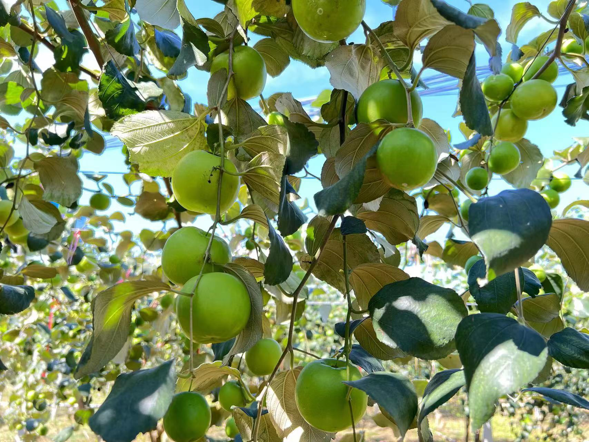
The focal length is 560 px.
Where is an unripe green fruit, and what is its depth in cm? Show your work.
Pixel: (329, 395)
Edge pixels: (311, 362), (346, 428)
Apparent size = √((346 − 311)² + (428 − 362)²) = 75 px
True size ≈ 5.4 cm
Distance from the camera = focal length × true size ÷ apparent size = 560 × 5.4 ÷ 75 = 40.3 cm
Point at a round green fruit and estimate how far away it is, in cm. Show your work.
Pixel: (214, 307)
Edge pixels: (180, 327), (246, 289)
Apparent size = √((246 − 180)² + (327 − 289)²) = 76 px
True size ≈ 5.2 cm
Distance from the camera = focal length × true size ÷ apparent size = 560 × 5.2 ÷ 76 = 38.3 cm
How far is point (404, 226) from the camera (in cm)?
46.3
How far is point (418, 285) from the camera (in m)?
0.380
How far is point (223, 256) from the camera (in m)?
0.425
